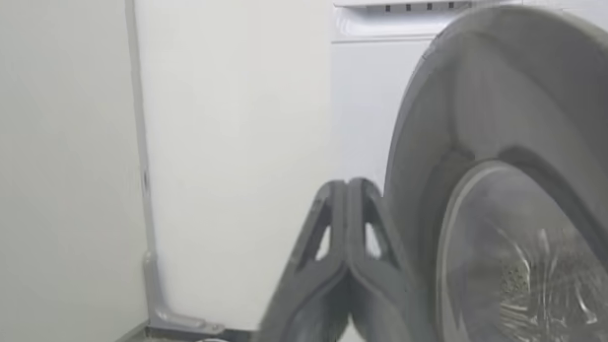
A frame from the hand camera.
**Question:** Estimate the extra distance from the camera to the spot at pixel (x=193, y=279) compared with the spot at pixel (x=272, y=62).
**Answer:** About 8.8 inches

**Question:** does the spot at pixel (x=192, y=165) sit further than 100 inches away from the lens
Return a boolean.
**Answer:** False

**Question:** I need the actual distance from the spot at pixel (x=165, y=337) to the spot at pixel (x=272, y=62), not the on-screen one.
**Answer:** About 33.2 inches

**Question:** At what distance from the camera does the spot at pixel (x=247, y=44) appear?
**Answer:** About 47.1 inches

**Question:** Farther one, the spot at pixel (x=385, y=7) or the spot at pixel (x=53, y=189)?
**Answer:** The spot at pixel (x=53, y=189)

**Question:** Looking at this photo, what's the depth of the spot at pixel (x=165, y=337)?
**Answer:** About 57.0 inches

